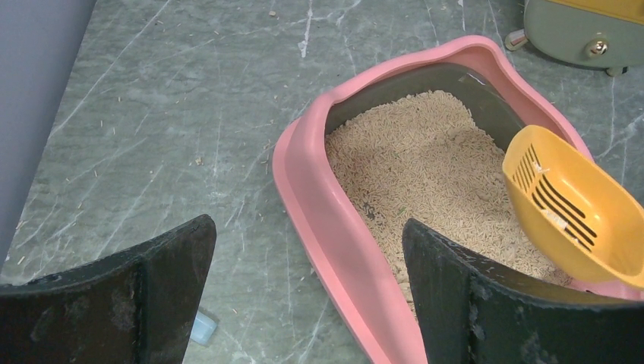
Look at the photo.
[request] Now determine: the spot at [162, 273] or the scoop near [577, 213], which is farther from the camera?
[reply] the scoop near [577, 213]
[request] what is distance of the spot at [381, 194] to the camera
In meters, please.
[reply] 0.372 m
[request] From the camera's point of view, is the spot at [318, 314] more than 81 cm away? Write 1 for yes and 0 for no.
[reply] 0
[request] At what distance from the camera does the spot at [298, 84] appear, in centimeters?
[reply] 41.6 cm
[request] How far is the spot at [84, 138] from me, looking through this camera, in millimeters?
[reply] 370 mm
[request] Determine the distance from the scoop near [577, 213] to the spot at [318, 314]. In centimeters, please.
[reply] 24.5 cm
